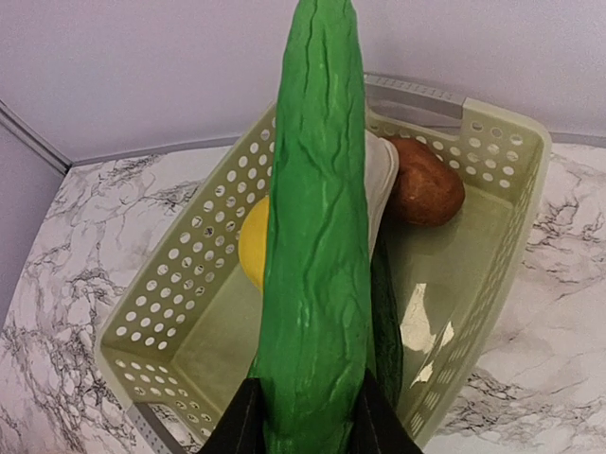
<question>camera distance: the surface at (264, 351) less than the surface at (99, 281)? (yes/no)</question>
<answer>Yes.</answer>
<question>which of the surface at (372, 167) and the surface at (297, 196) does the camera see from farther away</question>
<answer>The surface at (372, 167).</answer>
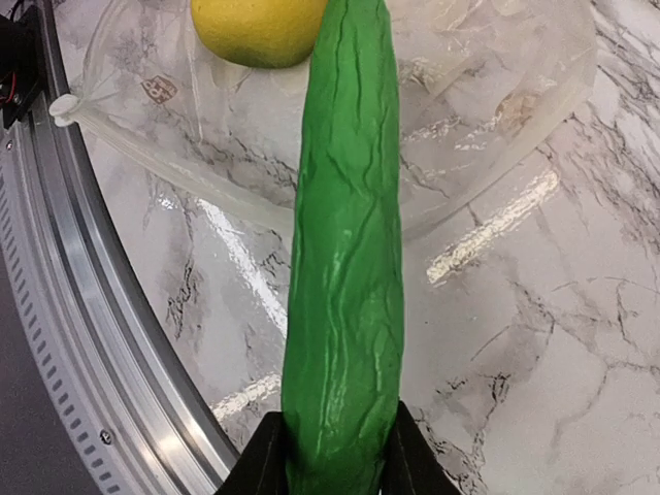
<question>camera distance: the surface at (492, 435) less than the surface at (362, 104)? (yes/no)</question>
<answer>No.</answer>
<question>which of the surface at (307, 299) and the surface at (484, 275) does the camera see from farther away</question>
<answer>The surface at (484, 275).</answer>
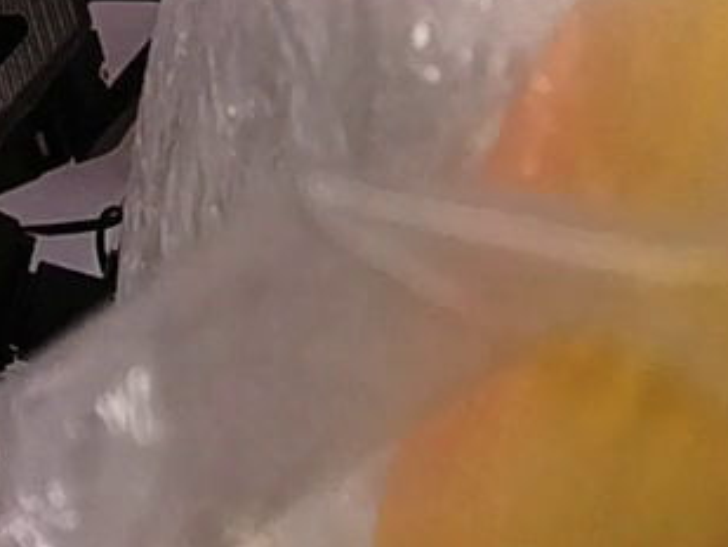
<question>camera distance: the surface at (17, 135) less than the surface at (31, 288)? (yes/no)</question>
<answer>Yes.</answer>
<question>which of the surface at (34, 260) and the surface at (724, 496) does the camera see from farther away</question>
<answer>The surface at (34, 260).</answer>
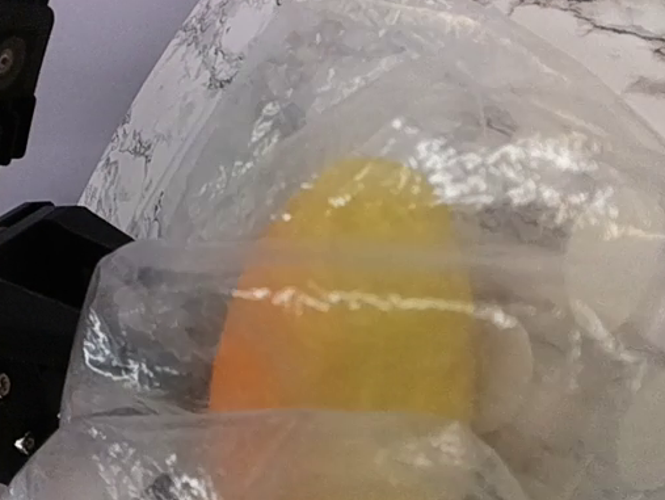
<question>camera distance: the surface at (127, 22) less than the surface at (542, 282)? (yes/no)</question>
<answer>No.</answer>
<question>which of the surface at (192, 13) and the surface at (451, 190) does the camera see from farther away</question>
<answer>The surface at (192, 13).</answer>
